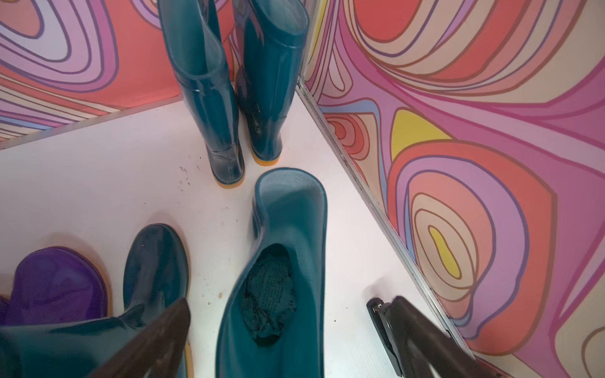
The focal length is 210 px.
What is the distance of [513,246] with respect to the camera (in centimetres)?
27.4

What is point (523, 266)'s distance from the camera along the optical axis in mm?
271

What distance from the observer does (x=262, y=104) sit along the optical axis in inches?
11.15

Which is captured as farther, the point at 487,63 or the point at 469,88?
the point at 469,88

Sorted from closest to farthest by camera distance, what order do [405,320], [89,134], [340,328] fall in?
[405,320] → [340,328] → [89,134]

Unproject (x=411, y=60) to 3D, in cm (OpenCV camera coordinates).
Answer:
(17.7, -17.6, 31.1)

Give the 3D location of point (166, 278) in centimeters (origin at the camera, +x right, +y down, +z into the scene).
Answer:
(-17.0, 11.3, 28.6)

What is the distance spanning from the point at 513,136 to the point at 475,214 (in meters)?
0.110

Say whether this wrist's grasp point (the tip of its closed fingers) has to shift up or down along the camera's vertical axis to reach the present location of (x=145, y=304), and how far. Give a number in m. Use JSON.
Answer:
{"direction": "down", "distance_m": 0.076}

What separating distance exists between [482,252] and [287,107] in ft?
1.129

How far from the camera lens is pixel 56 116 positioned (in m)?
0.408

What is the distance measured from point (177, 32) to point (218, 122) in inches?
2.72

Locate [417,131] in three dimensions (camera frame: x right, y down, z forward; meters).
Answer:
(0.205, -0.087, 0.344)

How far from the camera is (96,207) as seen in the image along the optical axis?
0.360 m

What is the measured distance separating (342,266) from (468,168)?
0.784 feet

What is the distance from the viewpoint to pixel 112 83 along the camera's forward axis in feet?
1.342

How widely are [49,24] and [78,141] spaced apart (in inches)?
6.83

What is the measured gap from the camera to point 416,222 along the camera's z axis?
41.1cm

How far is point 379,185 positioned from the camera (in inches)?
18.82

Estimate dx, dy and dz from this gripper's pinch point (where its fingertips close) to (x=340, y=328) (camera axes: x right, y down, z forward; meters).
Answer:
(0.080, 0.164, 0.254)

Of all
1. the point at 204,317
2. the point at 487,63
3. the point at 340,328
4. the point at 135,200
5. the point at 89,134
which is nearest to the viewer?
the point at 487,63

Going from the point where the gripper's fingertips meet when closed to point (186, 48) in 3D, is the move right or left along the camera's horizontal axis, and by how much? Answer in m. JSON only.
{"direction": "left", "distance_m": 0.083}

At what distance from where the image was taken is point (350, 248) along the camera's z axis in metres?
0.402

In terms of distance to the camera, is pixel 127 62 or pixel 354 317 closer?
pixel 354 317

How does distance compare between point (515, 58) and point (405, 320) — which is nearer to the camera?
point (405, 320)

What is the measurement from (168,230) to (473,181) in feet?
1.481

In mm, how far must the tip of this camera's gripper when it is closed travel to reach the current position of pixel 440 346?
55
